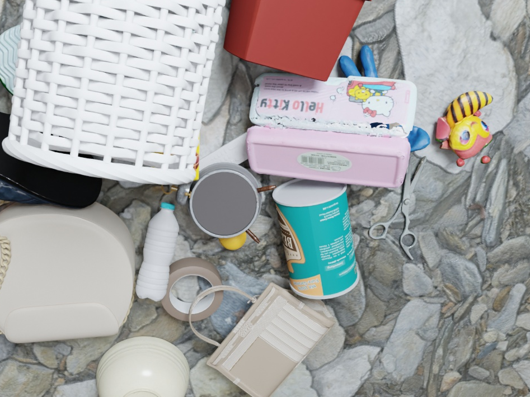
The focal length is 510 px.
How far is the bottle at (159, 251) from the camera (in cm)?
72.3
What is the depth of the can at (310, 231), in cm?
71.8
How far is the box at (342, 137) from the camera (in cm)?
65.4
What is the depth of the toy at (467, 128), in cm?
71.3
